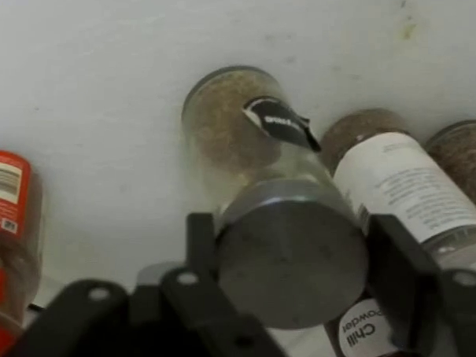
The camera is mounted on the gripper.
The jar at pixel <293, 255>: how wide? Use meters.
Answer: Around 0.036 m
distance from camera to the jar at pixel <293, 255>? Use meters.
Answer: Around 0.158 m
